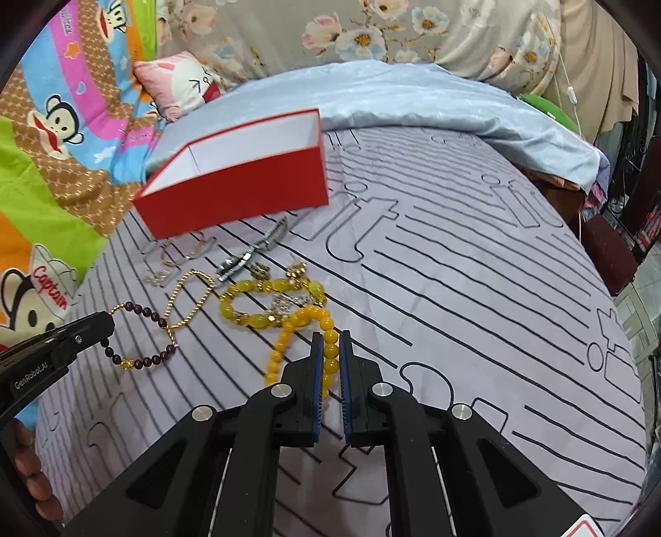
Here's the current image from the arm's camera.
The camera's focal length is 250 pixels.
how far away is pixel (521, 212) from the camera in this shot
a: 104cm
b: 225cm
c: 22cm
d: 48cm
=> c
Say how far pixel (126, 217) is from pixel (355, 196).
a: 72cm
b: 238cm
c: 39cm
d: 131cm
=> c
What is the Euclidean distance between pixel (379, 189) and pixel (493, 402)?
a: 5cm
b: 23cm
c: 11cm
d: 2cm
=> b
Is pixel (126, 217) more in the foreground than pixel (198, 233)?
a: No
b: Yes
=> a
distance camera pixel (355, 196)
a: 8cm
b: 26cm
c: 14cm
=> b
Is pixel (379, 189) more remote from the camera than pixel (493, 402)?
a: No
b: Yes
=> b
